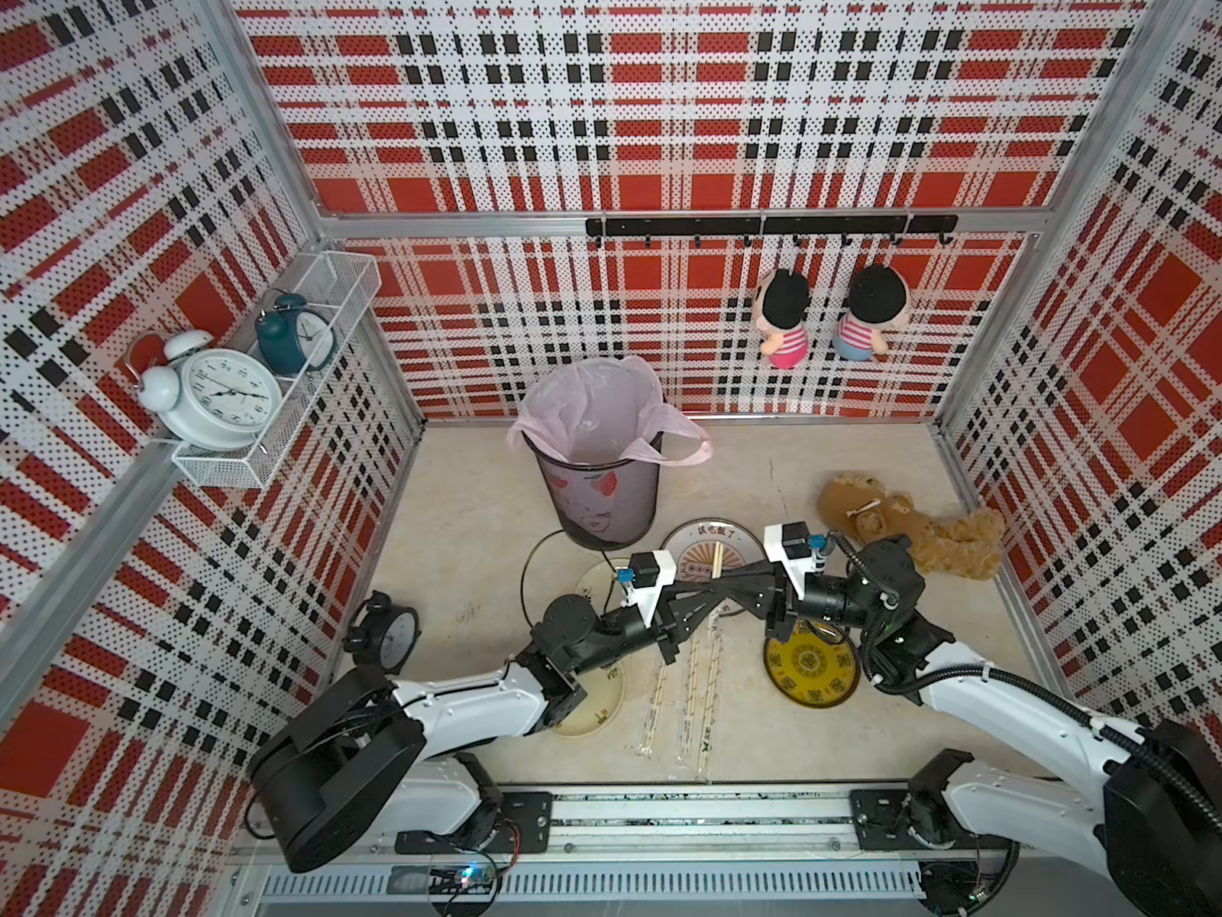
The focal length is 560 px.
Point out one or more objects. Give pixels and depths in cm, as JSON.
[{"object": "teal alarm clock", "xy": [293, 339], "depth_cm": 72.5}, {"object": "black alarm clock", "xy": [381, 633], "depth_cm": 82.5}]
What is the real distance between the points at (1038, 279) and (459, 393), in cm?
114.0
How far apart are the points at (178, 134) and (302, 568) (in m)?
0.600
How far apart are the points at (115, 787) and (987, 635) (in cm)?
116.1
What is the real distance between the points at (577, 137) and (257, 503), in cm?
70.4
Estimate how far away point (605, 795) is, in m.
0.783
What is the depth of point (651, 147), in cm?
84.1
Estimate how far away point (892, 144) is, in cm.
84.1
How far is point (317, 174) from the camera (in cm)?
86.7
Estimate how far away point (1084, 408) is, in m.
0.877
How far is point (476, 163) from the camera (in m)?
0.854
